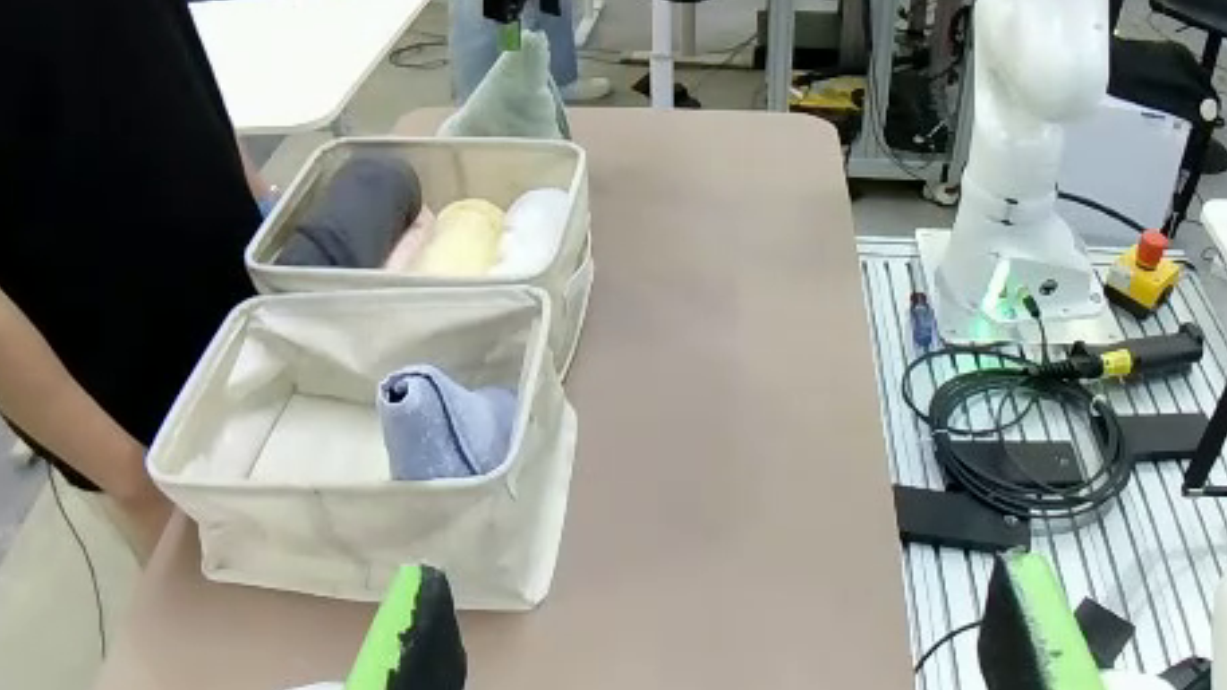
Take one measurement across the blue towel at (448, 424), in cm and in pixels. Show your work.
Real size ≈ 6.7 cm
Edge pixels: (448, 377), (448, 479)
Size in the image = 479 − 377 = 102 px
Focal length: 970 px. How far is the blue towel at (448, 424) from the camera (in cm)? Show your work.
Distance = focal length × real size ÷ size in the image = 970 × 6.7 ÷ 102 = 63.7 cm
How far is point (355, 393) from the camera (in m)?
0.815
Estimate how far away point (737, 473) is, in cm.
78.6
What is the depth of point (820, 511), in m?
0.755
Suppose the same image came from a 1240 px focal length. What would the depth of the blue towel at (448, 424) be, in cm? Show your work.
Distance = focal length × real size ÷ size in the image = 1240 × 6.7 ÷ 102 = 81.5 cm
